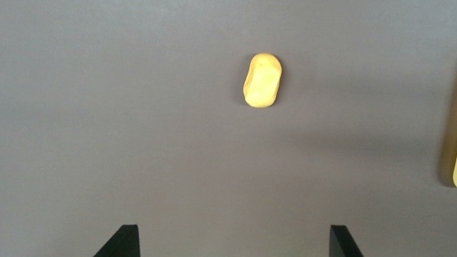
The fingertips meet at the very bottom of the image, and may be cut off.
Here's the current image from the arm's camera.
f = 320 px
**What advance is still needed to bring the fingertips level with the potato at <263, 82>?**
About 0.392 metres.

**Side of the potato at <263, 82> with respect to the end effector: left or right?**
Right, no doubt.

